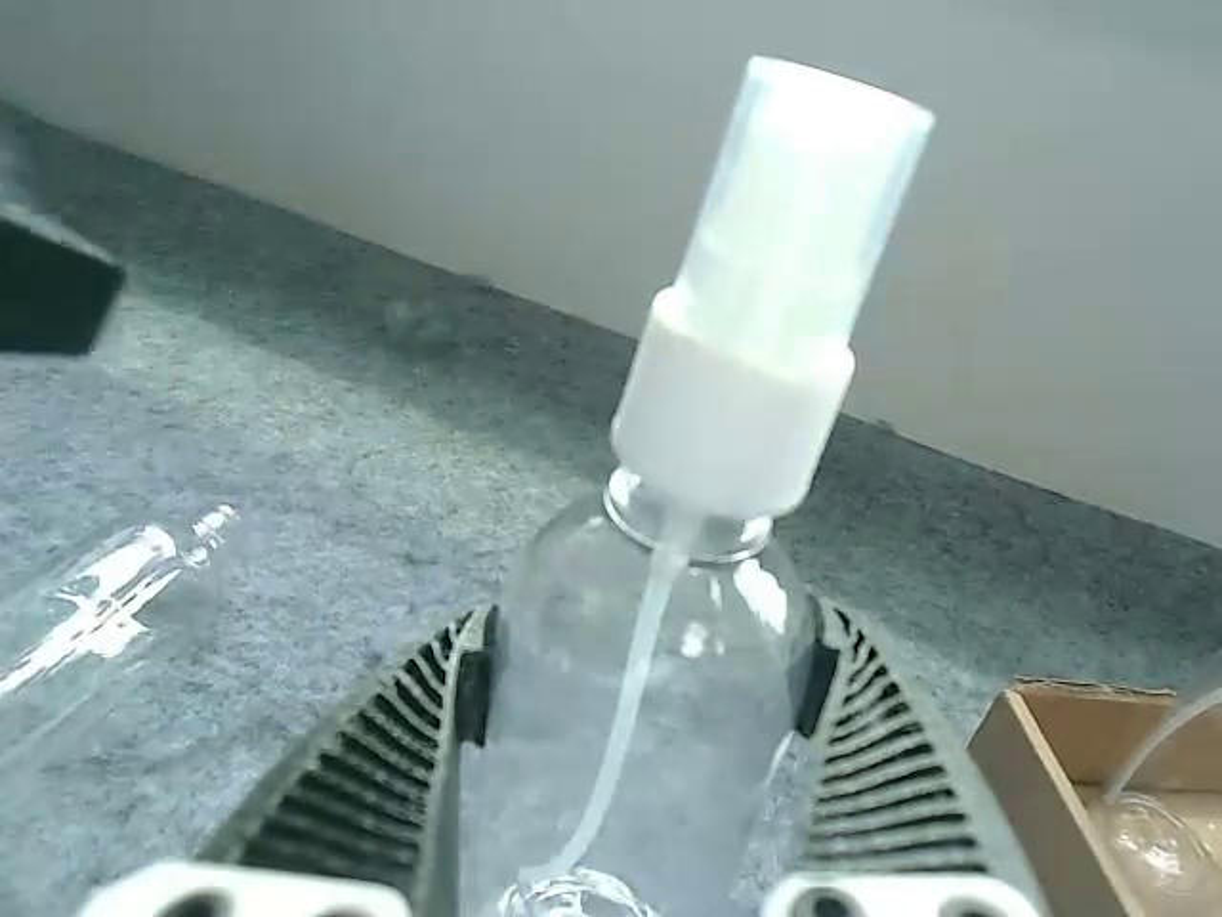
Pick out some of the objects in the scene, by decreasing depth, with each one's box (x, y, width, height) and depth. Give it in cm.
- clear plastic bottle: [0, 504, 237, 266]; 27.0 cm
- clear plastic bottle: [1090, 653, 132, 264]; 26.6 cm
- brown cardboard box: [970, 680, 252, 237]; 23.9 cm
- clear plastic bottle: [464, 468, 351, 447]; 9.7 cm

